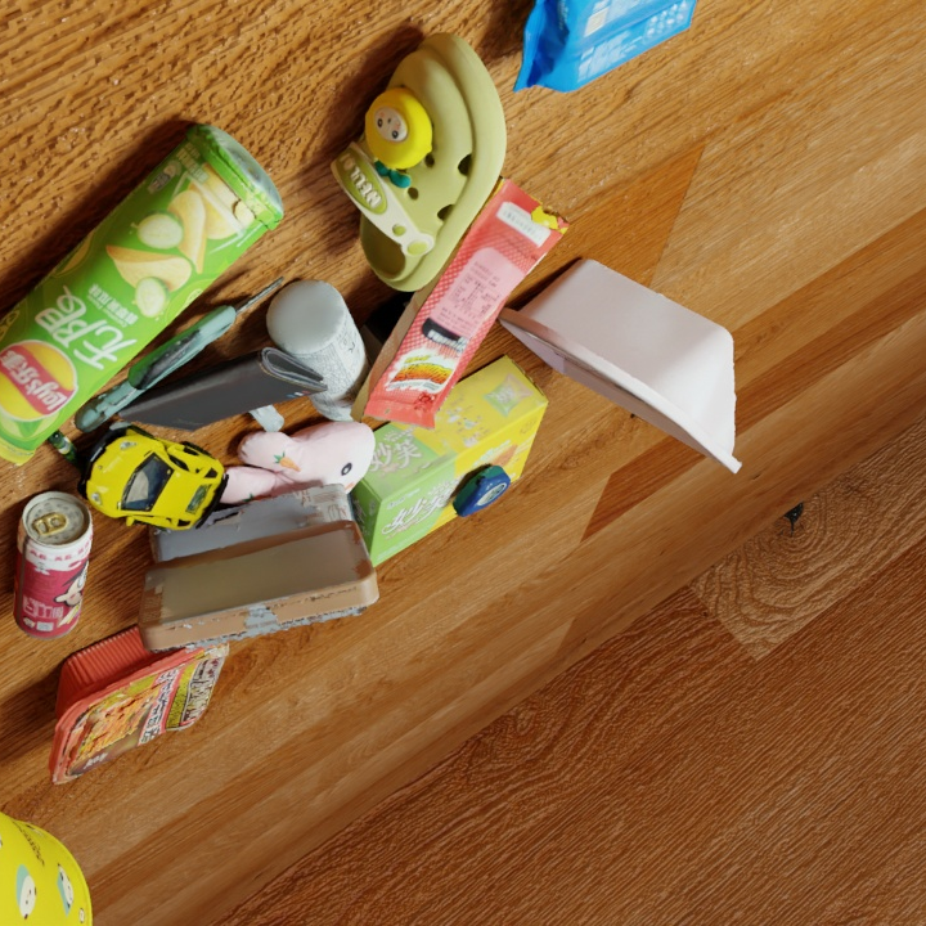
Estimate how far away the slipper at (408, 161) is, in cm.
75.0
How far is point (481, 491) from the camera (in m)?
1.16
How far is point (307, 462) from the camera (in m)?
1.00
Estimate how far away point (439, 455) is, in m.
1.16
